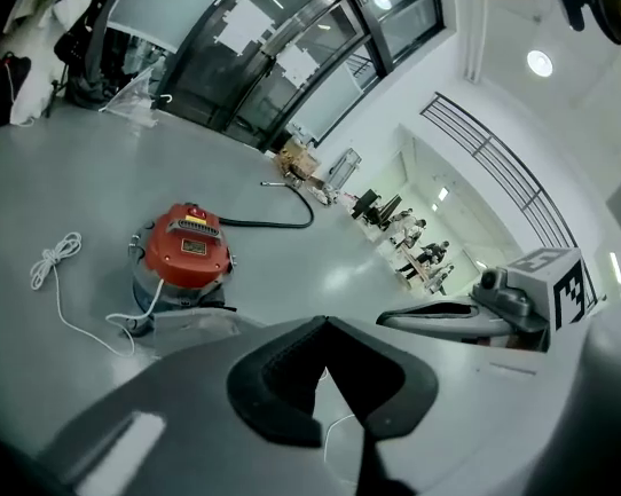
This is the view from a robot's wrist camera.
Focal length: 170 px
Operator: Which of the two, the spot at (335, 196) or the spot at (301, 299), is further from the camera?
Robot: The spot at (335, 196).
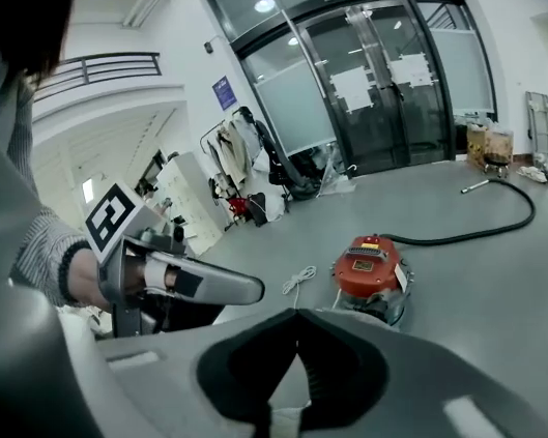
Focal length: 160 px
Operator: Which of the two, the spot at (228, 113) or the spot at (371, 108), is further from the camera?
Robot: The spot at (228, 113).
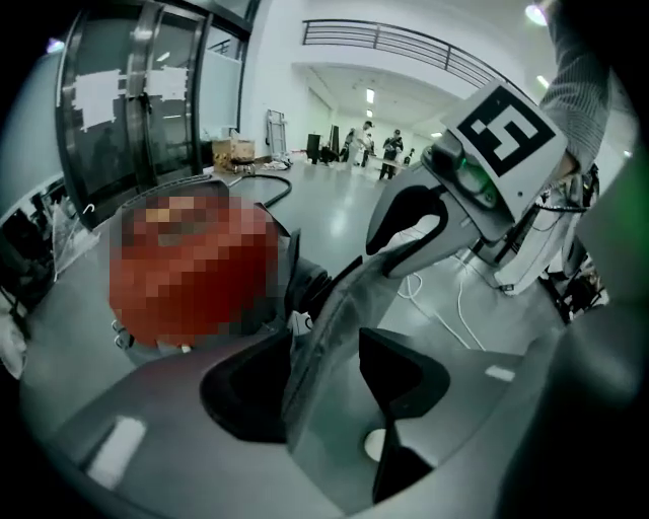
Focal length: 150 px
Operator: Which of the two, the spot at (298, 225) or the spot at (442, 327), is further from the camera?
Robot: The spot at (298, 225).
